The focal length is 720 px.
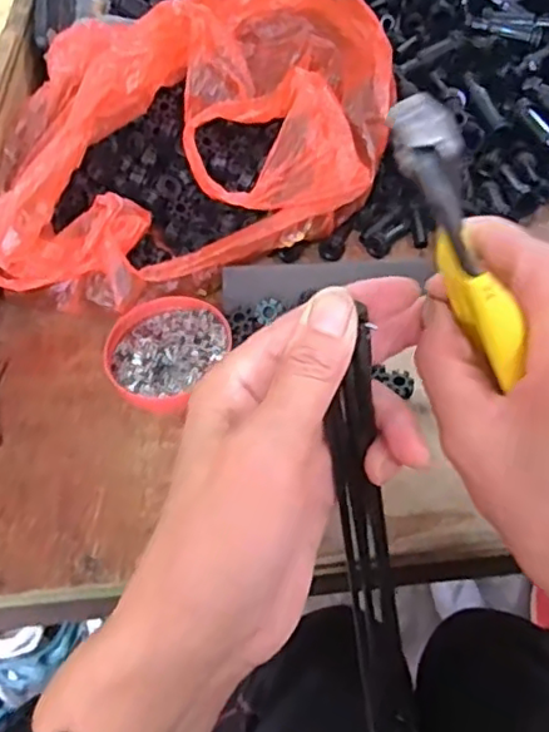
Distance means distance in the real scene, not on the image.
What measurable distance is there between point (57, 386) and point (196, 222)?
0.154m

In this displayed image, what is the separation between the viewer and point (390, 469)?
265mm

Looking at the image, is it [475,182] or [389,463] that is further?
[475,182]

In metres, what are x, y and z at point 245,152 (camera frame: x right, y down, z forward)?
(-0.023, -0.167, 0.555)

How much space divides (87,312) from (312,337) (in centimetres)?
30.7

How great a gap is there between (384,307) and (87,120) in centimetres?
27.9

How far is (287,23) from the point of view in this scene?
1.744ft

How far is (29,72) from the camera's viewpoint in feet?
1.961

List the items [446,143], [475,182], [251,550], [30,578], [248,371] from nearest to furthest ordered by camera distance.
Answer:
[446,143] → [251,550] → [248,371] → [30,578] → [475,182]

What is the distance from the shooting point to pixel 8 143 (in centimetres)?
54.5

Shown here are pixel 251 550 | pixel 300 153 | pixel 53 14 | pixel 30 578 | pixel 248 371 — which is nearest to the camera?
pixel 251 550

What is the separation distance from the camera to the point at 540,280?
0.228 meters

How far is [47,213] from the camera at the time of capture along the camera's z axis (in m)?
0.460

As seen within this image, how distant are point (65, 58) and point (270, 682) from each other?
1.574ft

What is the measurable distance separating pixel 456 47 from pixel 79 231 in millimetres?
347

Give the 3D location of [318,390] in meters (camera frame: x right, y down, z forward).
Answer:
(0.014, 0.007, 0.230)

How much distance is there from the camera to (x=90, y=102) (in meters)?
0.452

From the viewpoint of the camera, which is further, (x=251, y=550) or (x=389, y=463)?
(x=389, y=463)

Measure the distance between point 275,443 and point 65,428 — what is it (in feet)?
0.913

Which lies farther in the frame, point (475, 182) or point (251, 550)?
point (475, 182)

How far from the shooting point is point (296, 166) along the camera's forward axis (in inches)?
18.63

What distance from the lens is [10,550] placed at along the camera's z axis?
1.380 ft

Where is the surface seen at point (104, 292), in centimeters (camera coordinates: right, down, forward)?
(-11.4, -5.0, 49.3)
